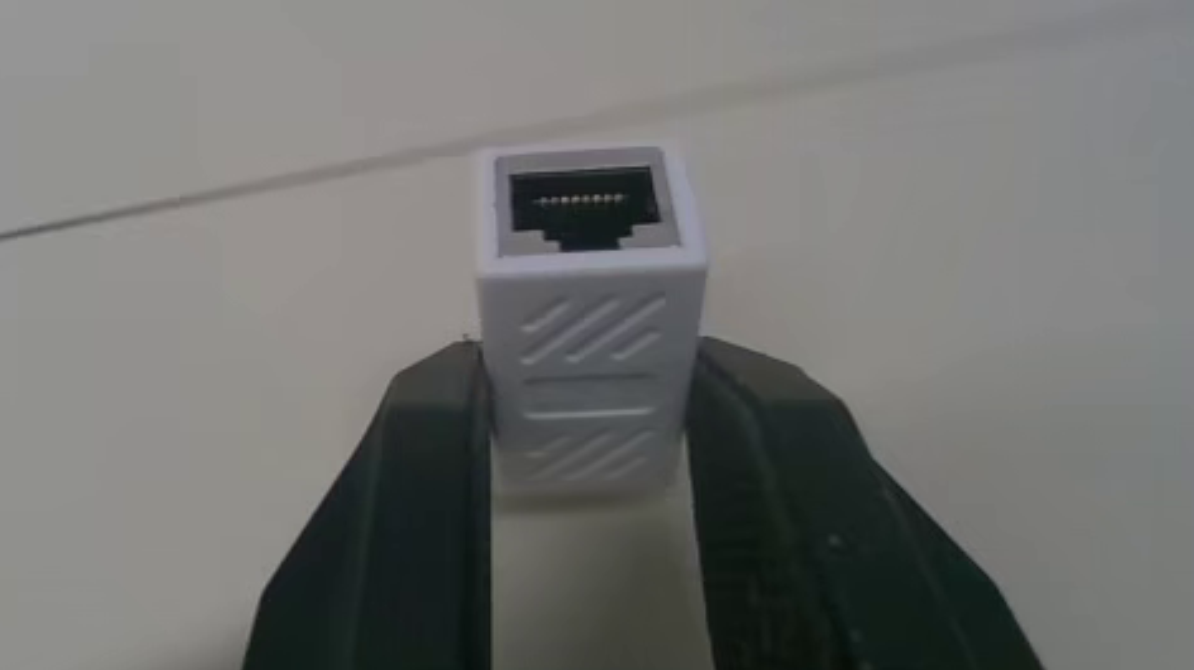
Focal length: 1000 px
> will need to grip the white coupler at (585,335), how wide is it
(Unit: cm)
Around 2.0 centimeters across.
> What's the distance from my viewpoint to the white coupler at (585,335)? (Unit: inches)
I'd say 3.6 inches.
